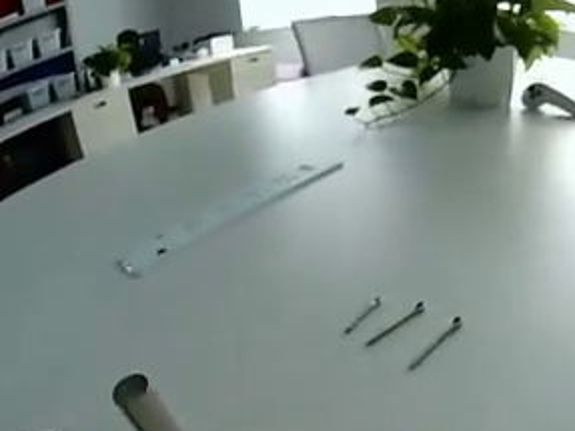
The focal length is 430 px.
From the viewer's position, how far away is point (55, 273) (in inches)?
16.67

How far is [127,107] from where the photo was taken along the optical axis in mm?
2656

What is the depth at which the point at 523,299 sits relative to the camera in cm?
26.6

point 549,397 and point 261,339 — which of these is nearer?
point 549,397

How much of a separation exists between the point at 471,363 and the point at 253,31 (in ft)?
14.034

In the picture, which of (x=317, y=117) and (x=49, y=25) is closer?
(x=317, y=117)

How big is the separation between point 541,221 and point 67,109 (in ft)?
9.231

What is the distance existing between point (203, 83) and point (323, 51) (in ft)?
6.939

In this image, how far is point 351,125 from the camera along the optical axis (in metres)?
0.714

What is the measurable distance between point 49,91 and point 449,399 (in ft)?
17.135

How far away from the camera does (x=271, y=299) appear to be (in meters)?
0.318

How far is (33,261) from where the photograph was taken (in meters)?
0.467

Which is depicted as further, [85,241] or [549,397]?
[85,241]

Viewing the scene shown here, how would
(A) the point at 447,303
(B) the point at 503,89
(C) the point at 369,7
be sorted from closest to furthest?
(A) the point at 447,303, (B) the point at 503,89, (C) the point at 369,7

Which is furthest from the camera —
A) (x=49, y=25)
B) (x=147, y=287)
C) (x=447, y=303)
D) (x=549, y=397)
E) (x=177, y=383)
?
(x=49, y=25)

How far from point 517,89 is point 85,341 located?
38.57 inches

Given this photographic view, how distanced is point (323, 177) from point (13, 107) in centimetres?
498.3

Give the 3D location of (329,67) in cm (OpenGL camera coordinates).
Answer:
(15.1, 59.1, -160.6)

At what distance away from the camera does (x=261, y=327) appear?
291 mm

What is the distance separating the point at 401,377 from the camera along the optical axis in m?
0.229

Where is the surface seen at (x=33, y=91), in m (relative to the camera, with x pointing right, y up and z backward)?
(-2.951, 1.508, -4.104)

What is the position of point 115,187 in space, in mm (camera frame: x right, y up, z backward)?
(-277, 51, -642)

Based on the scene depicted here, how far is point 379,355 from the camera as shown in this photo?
0.814ft
